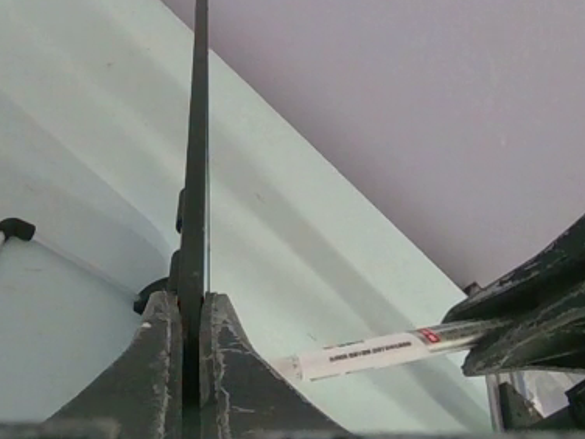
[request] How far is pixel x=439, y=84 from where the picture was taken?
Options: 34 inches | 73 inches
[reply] 34 inches
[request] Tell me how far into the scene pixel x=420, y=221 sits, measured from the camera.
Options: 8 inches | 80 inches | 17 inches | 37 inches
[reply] 37 inches
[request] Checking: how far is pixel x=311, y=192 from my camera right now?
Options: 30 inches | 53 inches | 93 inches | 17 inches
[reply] 30 inches
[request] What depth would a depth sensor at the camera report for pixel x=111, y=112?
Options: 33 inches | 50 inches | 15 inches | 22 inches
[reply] 22 inches
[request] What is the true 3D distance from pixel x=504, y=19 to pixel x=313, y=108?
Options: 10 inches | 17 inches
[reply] 10 inches
